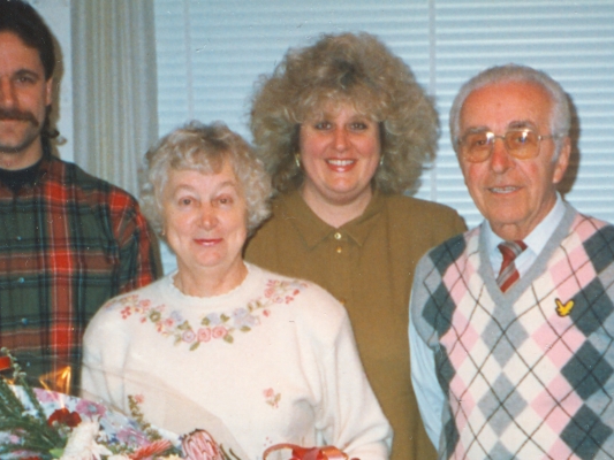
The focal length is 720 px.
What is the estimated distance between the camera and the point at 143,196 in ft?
6.29

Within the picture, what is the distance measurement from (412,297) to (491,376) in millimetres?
347

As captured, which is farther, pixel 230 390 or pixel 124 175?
pixel 124 175

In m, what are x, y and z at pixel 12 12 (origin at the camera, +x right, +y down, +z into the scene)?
(-0.90, -0.67, 2.14)

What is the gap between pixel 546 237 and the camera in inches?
69.4

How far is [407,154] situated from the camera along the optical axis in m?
2.28

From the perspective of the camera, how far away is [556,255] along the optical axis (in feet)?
5.67

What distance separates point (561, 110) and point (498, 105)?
16 cm

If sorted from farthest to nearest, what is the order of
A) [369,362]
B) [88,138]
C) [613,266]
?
[88,138] > [369,362] > [613,266]

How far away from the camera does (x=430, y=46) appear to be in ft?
10.7

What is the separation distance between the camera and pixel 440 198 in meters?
3.34

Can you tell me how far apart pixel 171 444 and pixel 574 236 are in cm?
108

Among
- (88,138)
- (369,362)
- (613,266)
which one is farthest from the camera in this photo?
(88,138)

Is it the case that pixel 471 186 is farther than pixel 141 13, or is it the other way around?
pixel 141 13

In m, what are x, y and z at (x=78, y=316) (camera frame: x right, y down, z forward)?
(-0.70, 0.27, 2.16)

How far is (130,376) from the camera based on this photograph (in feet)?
4.43

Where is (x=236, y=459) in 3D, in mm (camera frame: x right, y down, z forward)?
(-128, 417, 1294)

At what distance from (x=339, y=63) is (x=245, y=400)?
1062mm

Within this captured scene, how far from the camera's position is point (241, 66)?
129 inches

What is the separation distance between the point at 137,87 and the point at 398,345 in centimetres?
152

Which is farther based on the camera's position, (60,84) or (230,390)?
(60,84)

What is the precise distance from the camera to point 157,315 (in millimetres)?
1820

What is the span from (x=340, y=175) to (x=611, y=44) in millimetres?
1803
